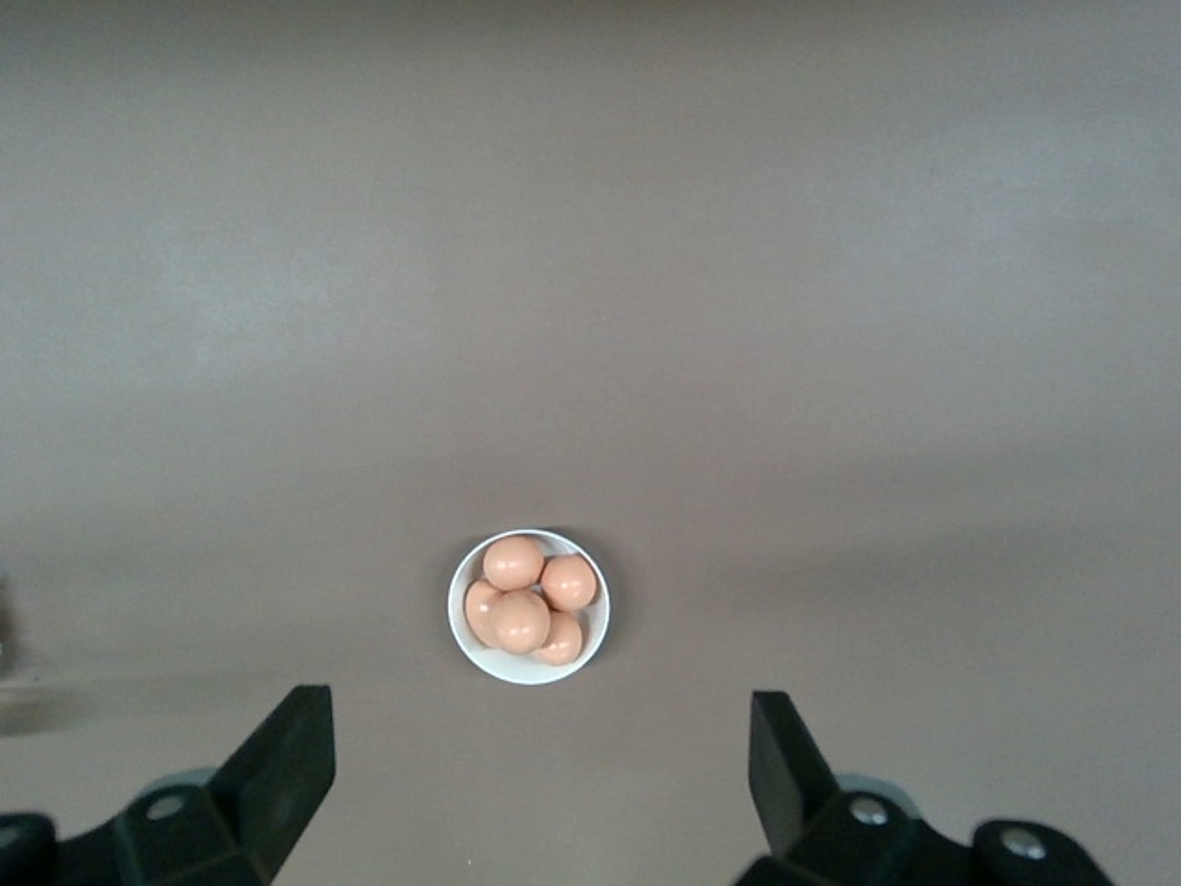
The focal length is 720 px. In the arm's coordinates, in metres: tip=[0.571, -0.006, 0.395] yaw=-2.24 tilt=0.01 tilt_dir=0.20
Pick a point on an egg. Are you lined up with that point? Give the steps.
Egg: at (513, 562)
Spot straight below the gripper: (581, 468)
Gap right in the picture ≈ -0.048 m
Gap up in the picture ≈ -0.060 m
Picture right, in the arm's axes = (cos(yaw), sin(yaw)) = (cos(-2.24), sin(-2.24)) = (-0.620, -0.784)
Picture up, in the arm's axes = (-sin(yaw), cos(yaw)) = (0.784, -0.620)
Move = gap right × picture right + gap up × picture up = -0.048 × (-0.620, -0.784) + (-0.060) × (0.784, -0.620) = (-0.017, 0.075) m
Goal = tip + move = (0.571, -0.006) + (-0.017, 0.075) = (0.554, 0.069) m
Distance to move = √((-0.017)² + 0.075²) = 0.077 m
Lined up (within 0.02 m)? 0.077 ≥ 0.02, so no
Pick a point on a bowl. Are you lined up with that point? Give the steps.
Bowl: at (513, 669)
Spot straight below the gripper: (581, 468)
Gap right in the picture ≈ -0.053 m
Gap up in the picture ≈ -0.146 m
Picture right, in the arm's axes = (cos(yaw), sin(yaw)) = (cos(-2.24), sin(-2.24)) = (-0.620, -0.784)
Picture up, in the arm's axes = (-sin(yaw), cos(yaw)) = (0.784, -0.620)
Move = gap right × picture right + gap up × picture up = -0.053 × (-0.620, -0.784) + (-0.146) × (0.784, -0.620) = (-0.082, 0.132) m
Goal = tip + move = (0.571, -0.006) + (-0.082, 0.132) = (0.489, 0.126) m
Distance to move = √((-0.082)² + 0.132²) = 0.155 m
Lined up (within 0.02 m)? 0.155 ≥ 0.02, so no
